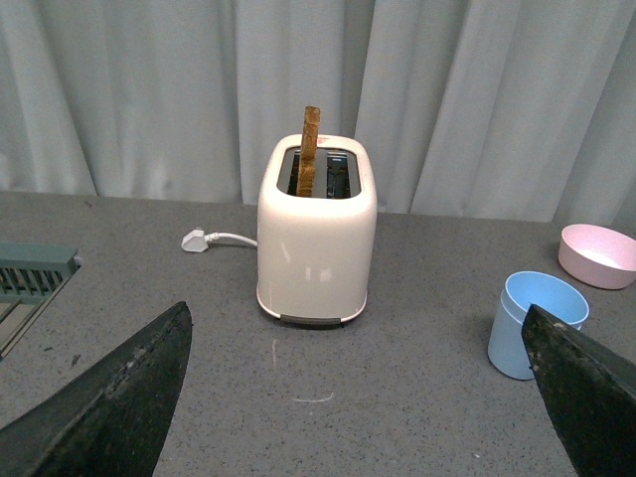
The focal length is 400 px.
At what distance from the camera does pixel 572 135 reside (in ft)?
2.08

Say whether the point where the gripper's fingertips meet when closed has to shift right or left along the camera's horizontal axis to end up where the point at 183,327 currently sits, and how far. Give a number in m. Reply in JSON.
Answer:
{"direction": "left", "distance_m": 0.041}

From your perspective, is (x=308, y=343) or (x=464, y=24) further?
(x=464, y=24)

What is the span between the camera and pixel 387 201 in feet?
2.35

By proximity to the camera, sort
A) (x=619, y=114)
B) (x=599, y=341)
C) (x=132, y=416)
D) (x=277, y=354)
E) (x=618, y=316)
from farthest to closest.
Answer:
(x=619, y=114)
(x=618, y=316)
(x=599, y=341)
(x=277, y=354)
(x=132, y=416)

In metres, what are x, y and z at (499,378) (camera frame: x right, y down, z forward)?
(0.197, 0.145, 0.427)

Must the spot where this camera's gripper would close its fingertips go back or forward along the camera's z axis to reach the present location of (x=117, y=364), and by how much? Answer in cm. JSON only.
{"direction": "back", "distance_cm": 2.8}

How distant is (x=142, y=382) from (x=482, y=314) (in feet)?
1.65

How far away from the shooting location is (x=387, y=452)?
1.159ft

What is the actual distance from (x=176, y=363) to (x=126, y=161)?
2.272 feet

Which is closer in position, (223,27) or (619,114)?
(223,27)

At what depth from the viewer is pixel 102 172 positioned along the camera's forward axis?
0.71 metres

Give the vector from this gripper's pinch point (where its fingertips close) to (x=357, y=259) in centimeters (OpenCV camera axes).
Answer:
(3.3, -0.5, 31.9)

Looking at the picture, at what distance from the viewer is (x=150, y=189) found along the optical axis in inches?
28.48

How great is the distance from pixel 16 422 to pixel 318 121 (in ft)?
1.23

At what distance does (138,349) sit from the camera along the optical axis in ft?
0.26

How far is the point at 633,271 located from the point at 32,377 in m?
0.75

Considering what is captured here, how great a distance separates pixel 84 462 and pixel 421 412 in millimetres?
378

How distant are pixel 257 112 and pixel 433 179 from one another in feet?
1.03

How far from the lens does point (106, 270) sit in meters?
0.55

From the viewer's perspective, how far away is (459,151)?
2.120 ft

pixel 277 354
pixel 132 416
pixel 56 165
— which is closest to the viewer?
pixel 132 416

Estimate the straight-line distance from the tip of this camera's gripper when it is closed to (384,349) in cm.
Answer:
37.1

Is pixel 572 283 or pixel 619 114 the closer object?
pixel 572 283

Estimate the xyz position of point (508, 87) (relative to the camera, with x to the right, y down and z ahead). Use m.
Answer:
(0.291, -0.239, 0.601)

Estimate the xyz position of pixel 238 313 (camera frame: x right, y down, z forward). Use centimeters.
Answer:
(-9.6, 8.5, 48.8)

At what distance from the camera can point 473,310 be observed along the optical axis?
0.52 m
